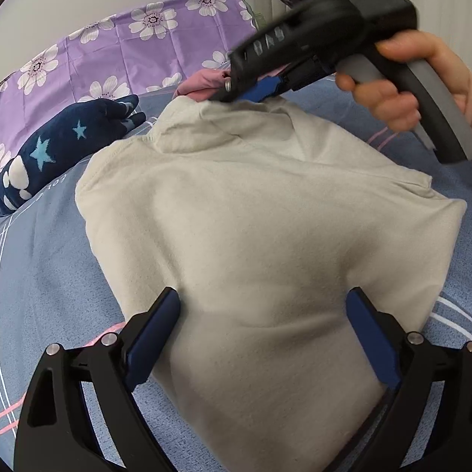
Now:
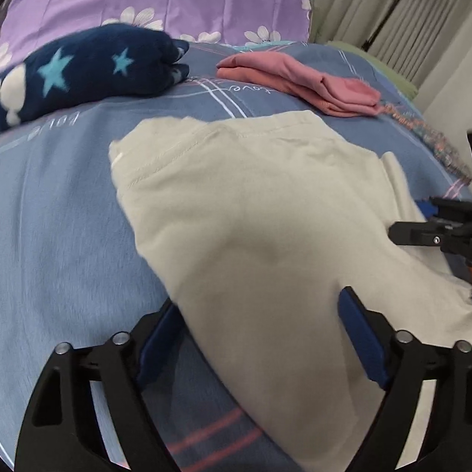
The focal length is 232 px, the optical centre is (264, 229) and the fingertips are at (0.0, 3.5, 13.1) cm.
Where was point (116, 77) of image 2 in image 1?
[82, 141]
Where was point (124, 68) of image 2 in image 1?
[82, 133]
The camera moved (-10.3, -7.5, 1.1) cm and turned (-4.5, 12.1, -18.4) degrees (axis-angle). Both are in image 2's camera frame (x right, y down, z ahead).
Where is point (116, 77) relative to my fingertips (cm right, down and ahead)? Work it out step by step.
In image 1: (82, 141)
Lens distortion: too large to triangulate
Depth ≈ 15.8 cm
Right of the camera ≈ -14.7 cm
Down from the camera ≈ -15.1 cm
From the fingertips = (right, down, depth) - fingertips = (-14.7, -15.1, 15.8) - (0.0, 3.5, 13.1) = (-14.7, -18.6, 2.7) cm
Would closing now pinch that exact spot? no
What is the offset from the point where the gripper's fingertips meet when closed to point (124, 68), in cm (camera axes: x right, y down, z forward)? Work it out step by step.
In image 1: (82, 133)
Lens distortion: too large to triangulate
Depth ≈ 15.4 cm
Right of the camera ≈ -13.7 cm
Down from the camera ≈ -15.7 cm
From the fingertips = (right, down, depth) - fingertips = (-13.7, -15.7, 15.4) - (0.0, 3.5, 13.1) = (-13.7, -19.2, 2.3) cm
Would closing now pinch that exact spot? no
